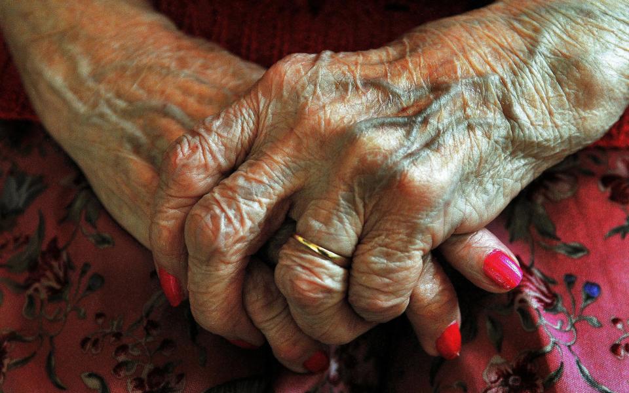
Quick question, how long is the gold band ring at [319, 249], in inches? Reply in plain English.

The true length of the gold band ring at [319, 249], not its pixel size, is 0.7 inches.

